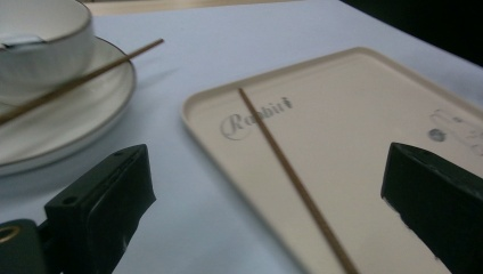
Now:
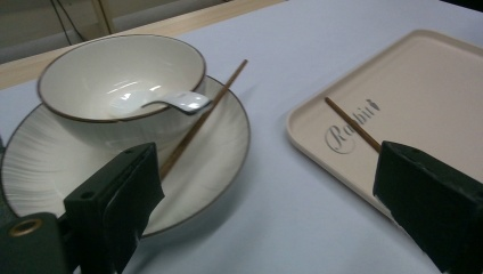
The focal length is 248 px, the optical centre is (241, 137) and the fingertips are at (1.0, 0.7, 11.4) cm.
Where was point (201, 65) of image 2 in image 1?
[84, 17]
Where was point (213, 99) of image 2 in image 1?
[106, 65]
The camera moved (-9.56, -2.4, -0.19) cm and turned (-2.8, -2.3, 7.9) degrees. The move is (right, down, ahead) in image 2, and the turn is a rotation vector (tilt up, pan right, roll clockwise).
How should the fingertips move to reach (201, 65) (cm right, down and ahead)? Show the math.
Same point in image 1: (84, 17)
Lens distortion: small
Without the rotation = (84, 17) rotated by (2.8, 2.3, -7.9) degrees = (79, 27)
Parallax in x = 79 - 201 = -122 px
Pixels from centre = 79 - 241 = -162 px
Depth = (focal length × move right - pixels from centre × move ahead) / parallax = (248 × (-9.56) - (-162) × (-0.19)) / (-122) = (-2370.88 - 30.78) / (-122) = -2401.66 / (-122) = 19.7 cm
Right of the camera = (x - centre x) × depth / focal length = (201 - 241) × 19.7 / 248 = -3.2 cm
Down from the camera = (y - centre y) × depth / focal length = (65 - 137) × 19.7 / 248 = -5.7 cm
Offset = (right, down, depth) - fingertips = (-3.2, -5.7, 19.7) - (1.0, 0.7, 11.4) = (-4.2, -6.4, 8.3) cm
Between the fingers? no
